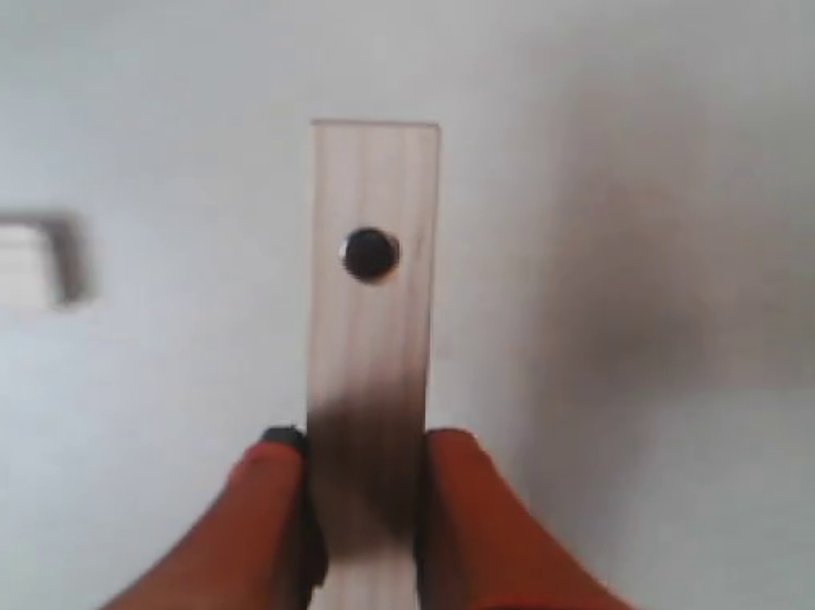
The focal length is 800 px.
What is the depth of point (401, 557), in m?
0.081
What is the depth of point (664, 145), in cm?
14.8
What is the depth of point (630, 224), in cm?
15.2
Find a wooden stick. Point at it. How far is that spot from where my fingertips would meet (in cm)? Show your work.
Where the fingertips would meet: at (367, 486), depth ≈ 12.0 cm
Wooden stick: at (375, 169), depth ≈ 9.8 cm
Forward = object depth - fingertip depth = 9.8 - 12.0 = -2.2 cm
Right of the fingertips ≈ 0.1 cm
Down from the fingertips ≈ -4.5 cm
Distance = sqrt(forward^2 + right^2 + down^2) = sqrt((-2.2)^2 + 0.1^2 + (-4.5)^2) = 5.0 cm
